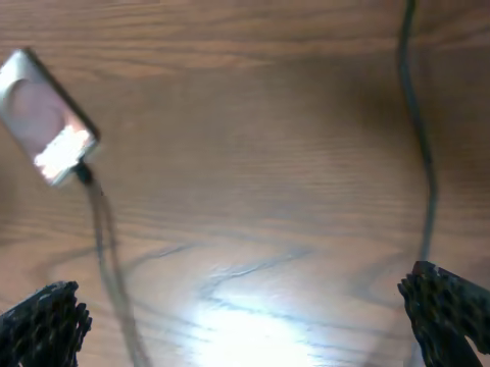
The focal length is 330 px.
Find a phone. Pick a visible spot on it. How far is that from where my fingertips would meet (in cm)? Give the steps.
Where the fingertips would meet: pixel (227, 303), depth ≈ 9.5 cm
Phone: pixel (53, 132), depth ≈ 36.7 cm
Forward = object depth - fingertip depth = 36.7 - 9.5 = 27.2 cm
Right of the fingertips ≈ -19.4 cm
Down from the fingertips ≈ -9.0 cm
Total distance = √(forward² + right² + down²) = √(27.2² + (-19.4)² + (-9.0)²) = 34.6 cm
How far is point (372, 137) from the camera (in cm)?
29.5
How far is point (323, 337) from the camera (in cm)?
28.6
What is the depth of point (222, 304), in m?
0.311
